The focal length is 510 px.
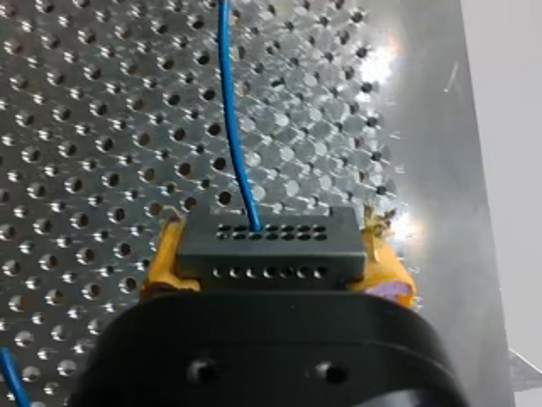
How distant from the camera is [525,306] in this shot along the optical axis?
330 mm

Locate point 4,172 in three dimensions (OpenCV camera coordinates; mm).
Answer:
(-151, -18, 288)

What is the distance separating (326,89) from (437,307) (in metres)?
0.144

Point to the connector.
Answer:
(268, 238)

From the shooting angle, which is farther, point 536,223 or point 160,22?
point 536,223

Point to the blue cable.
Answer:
[232,109]

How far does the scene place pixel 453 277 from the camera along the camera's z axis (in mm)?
301

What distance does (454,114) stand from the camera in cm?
30.0

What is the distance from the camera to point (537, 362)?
328 mm

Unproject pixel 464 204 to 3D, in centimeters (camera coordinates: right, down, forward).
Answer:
(11.4, 0.1, 30.0)

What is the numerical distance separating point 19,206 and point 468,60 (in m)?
0.273

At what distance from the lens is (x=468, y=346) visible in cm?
30.2

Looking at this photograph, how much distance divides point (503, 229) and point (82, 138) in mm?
264

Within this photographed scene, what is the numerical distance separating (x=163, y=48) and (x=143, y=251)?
0.117 meters

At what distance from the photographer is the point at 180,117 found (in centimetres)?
29.1

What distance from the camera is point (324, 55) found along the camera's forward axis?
293mm

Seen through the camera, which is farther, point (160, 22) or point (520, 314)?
point (520, 314)

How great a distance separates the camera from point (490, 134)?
32.1 centimetres
